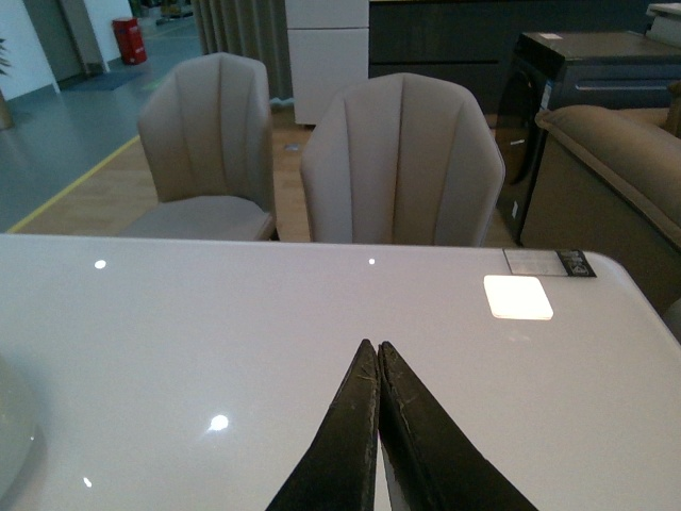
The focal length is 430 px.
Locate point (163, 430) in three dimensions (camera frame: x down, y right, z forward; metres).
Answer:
(0.193, -0.202, 0.479)

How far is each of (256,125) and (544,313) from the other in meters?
1.037

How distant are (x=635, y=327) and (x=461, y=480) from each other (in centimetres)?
69.1

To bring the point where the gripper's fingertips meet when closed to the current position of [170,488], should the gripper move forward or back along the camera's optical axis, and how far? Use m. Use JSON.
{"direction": "forward", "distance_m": 0.323}

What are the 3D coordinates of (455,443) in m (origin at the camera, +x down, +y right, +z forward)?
(0.030, 0.019, 0.069)

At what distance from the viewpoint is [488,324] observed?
0.622m

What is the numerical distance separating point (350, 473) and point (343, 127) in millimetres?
1002

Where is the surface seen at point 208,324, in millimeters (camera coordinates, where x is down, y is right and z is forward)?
(95, -198, 630)

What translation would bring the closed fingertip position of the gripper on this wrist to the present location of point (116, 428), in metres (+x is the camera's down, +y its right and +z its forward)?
(0.169, -0.264, 0.379)

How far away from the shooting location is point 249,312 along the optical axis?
0.651 meters

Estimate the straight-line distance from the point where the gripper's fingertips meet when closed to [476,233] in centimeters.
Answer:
98.7

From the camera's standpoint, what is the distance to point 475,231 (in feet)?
3.371

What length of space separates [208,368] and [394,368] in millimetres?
518

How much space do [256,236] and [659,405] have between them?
112.4cm

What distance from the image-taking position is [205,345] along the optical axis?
592 mm

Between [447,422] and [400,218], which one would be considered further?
[400,218]

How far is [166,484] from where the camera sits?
0.426 metres

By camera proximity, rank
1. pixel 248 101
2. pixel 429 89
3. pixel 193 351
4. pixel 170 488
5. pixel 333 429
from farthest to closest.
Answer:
pixel 248 101, pixel 429 89, pixel 193 351, pixel 170 488, pixel 333 429

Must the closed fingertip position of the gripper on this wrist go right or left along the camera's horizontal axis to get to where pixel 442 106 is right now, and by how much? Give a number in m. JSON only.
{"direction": "right", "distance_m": 0.226}

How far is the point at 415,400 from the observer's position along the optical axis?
3.08 inches

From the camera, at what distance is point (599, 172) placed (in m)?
1.337

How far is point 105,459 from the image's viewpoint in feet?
1.473

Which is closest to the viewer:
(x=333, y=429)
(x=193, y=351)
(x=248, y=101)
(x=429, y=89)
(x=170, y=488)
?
(x=333, y=429)

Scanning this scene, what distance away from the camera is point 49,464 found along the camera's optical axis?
17.45 inches

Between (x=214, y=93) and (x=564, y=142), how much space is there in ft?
4.132

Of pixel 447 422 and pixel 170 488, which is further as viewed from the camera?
pixel 170 488

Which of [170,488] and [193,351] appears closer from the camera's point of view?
[170,488]
